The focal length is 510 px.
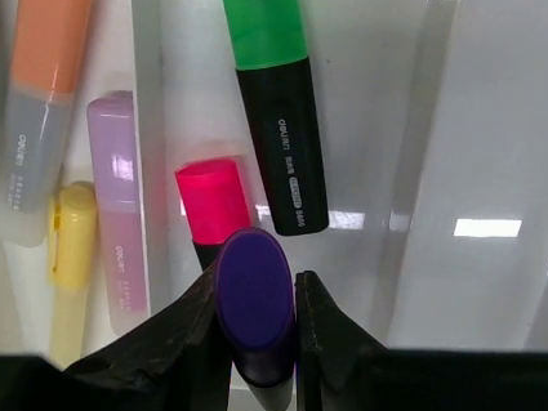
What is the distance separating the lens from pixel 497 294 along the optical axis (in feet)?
0.79

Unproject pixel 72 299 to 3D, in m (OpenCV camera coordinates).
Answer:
(-0.091, 0.043, 0.229)

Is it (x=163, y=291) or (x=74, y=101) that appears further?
(x=163, y=291)

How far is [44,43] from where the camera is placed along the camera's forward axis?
0.18 m

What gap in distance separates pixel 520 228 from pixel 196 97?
15.3cm

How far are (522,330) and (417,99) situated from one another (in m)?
0.13

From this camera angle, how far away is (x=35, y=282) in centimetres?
24.9

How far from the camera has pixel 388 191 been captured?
0.716ft

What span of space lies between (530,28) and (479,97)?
30 mm

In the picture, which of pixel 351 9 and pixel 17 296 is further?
pixel 17 296

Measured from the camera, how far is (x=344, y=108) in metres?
0.20

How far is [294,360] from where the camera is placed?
0.254 ft

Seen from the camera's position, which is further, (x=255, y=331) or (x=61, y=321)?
(x=61, y=321)

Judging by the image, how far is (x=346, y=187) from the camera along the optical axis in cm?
21.8

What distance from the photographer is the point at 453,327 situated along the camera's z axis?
0.25m

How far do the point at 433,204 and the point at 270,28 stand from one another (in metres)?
0.10

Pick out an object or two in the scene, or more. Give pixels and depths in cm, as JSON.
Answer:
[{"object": "tray", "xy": [543, 99], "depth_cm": 19.9}]

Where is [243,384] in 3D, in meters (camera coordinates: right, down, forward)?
(-0.007, 0.039, 0.109)
